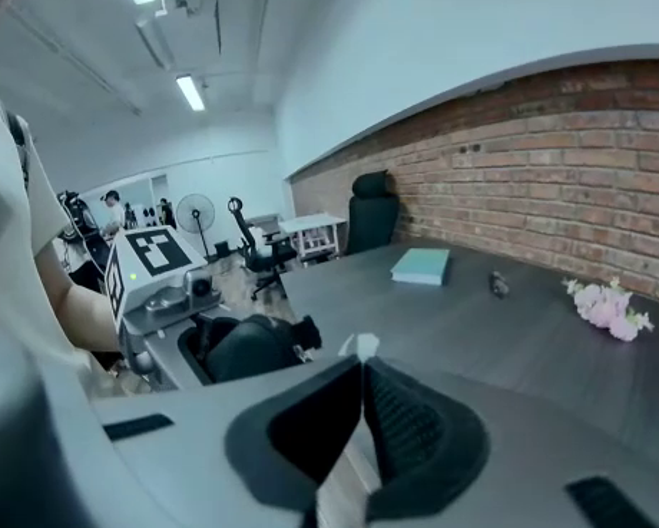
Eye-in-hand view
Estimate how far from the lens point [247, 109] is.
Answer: 396.4 cm
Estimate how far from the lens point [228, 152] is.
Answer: 409.0 cm
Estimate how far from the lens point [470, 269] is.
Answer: 65.3 cm
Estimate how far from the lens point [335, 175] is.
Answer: 211.4 cm
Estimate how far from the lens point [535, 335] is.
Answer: 31.8 cm
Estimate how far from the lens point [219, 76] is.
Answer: 268.3 cm
